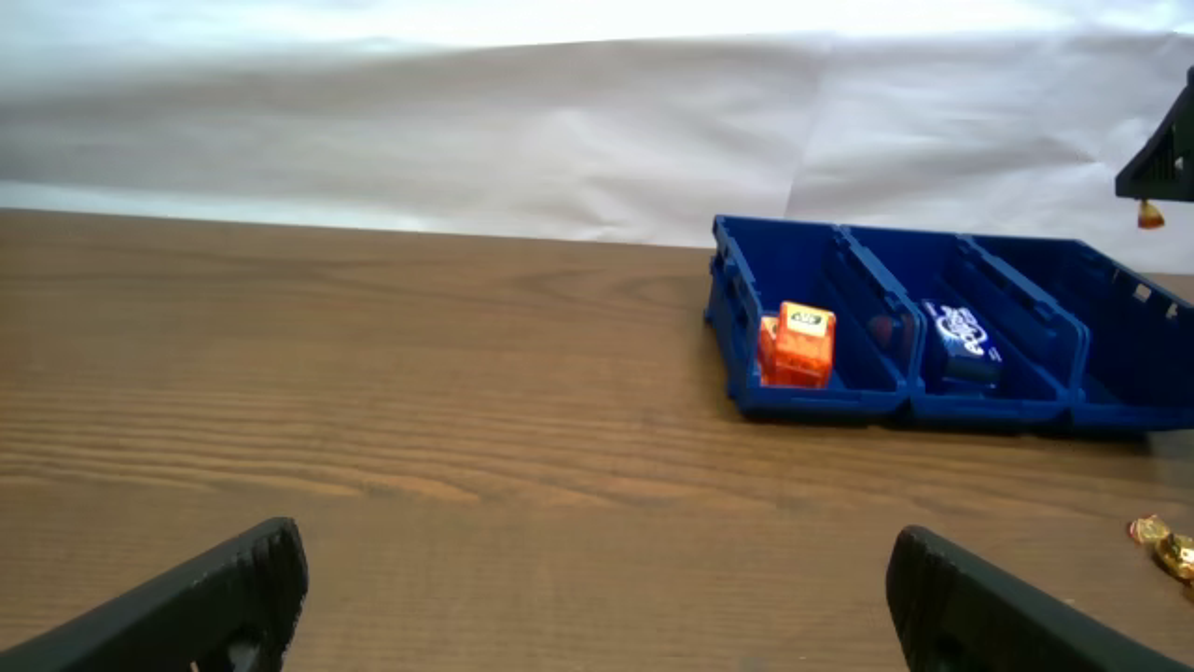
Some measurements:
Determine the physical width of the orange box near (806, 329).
1.4 inches.
